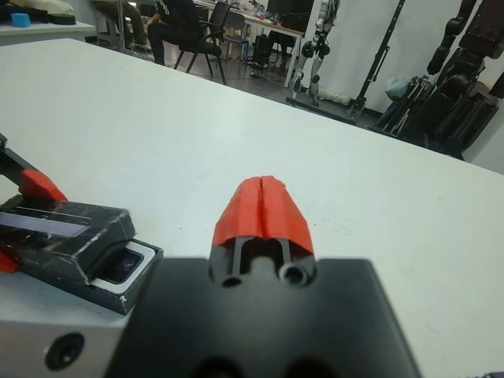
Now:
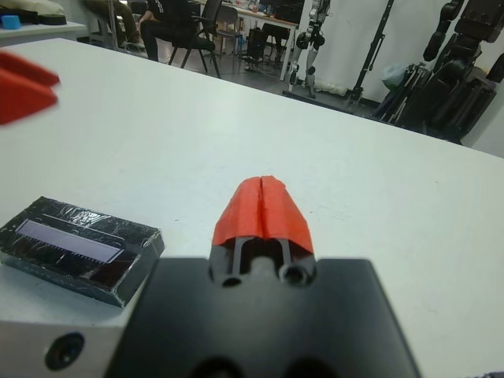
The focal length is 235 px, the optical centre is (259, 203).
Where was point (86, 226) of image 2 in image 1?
moved
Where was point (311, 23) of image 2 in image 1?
[317, 32]
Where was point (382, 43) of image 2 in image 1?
[386, 55]
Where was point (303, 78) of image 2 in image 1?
[307, 86]
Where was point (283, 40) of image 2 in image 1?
[288, 48]
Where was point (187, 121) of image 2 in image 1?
[192, 127]
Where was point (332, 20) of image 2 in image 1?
[338, 30]
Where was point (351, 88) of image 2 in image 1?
[354, 98]
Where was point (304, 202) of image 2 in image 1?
[306, 213]
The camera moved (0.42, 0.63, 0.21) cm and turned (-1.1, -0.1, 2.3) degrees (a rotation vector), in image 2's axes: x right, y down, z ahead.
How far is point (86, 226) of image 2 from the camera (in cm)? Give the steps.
Match in image 1: it moved, so can't triangulate
Depth by eye ≈ 18.7 cm
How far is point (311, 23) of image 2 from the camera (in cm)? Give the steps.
Match in image 1: (317, 32)
Lens distortion: small
Without the rotation = (317, 32) rotated by (1.1, 0.1, -2.3) degrees = (311, 23)
Disparity in x = 311 − 311 = 0 px, too small to triangulate
Depth by eye ≈ 281.2 cm
